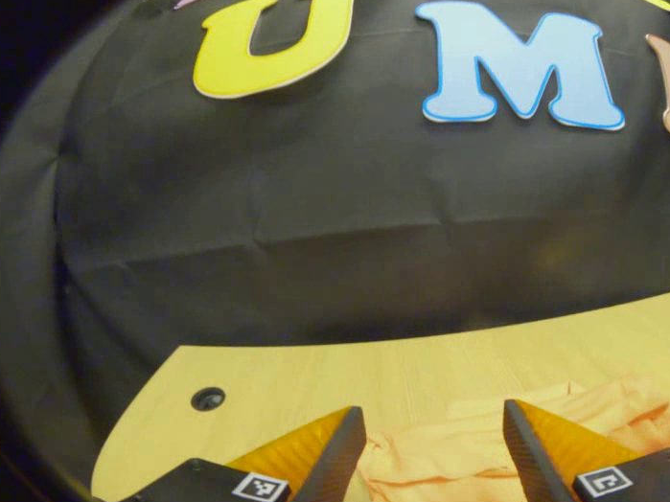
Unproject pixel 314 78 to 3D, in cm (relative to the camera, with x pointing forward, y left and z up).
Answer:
(45.6, 6.1, 33.5)

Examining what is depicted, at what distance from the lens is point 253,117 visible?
0.491 meters

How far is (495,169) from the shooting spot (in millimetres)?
423

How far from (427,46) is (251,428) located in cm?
70.3

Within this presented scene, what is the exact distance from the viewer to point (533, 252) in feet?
1.415

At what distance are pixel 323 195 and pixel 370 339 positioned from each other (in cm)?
29.4

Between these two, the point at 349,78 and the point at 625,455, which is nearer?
the point at 625,455

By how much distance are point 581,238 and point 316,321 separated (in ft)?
1.659

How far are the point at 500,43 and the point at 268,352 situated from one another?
28.70 inches

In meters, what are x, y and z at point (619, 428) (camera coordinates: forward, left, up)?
(0.151, -0.262, -0.205)

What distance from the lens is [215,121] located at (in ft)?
1.645

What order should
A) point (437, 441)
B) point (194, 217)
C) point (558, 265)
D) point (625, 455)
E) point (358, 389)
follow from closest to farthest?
point (625, 455), point (437, 441), point (358, 389), point (558, 265), point (194, 217)

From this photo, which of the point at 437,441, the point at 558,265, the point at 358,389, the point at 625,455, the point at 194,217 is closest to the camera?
the point at 625,455

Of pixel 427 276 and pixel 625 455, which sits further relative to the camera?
pixel 427 276

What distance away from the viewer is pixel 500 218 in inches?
17.13

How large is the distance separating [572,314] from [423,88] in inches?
20.12

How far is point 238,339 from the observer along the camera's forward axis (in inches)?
22.97

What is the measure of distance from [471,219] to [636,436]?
0.420 meters

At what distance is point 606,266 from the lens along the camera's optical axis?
39.8cm

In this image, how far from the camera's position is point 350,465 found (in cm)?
10.2

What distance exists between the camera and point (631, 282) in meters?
0.387

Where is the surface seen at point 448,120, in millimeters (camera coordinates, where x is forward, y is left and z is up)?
(426, -164, 242)

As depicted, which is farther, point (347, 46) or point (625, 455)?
point (347, 46)
